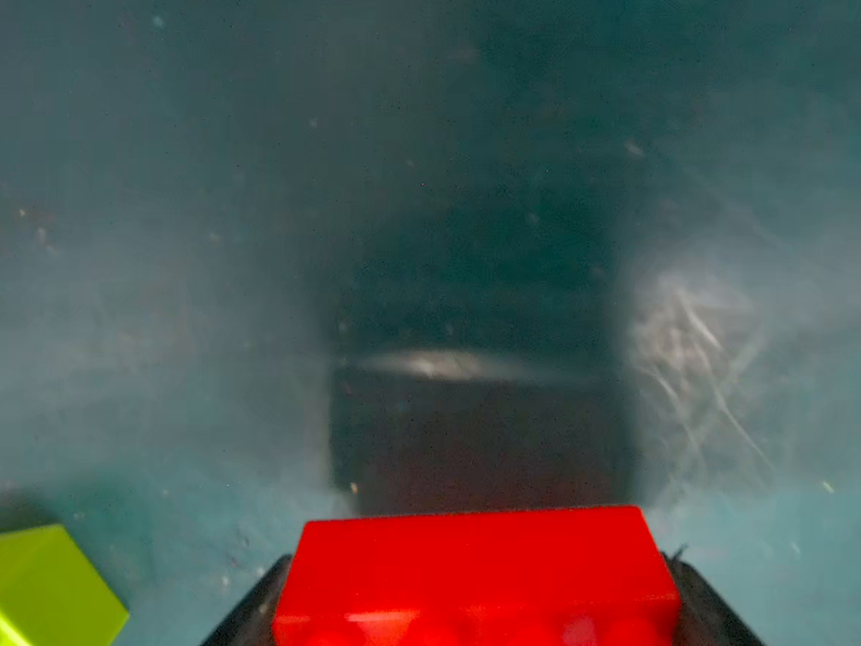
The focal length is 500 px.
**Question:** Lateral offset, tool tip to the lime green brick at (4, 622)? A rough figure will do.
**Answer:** Estimate: 10 centimeters to the left.

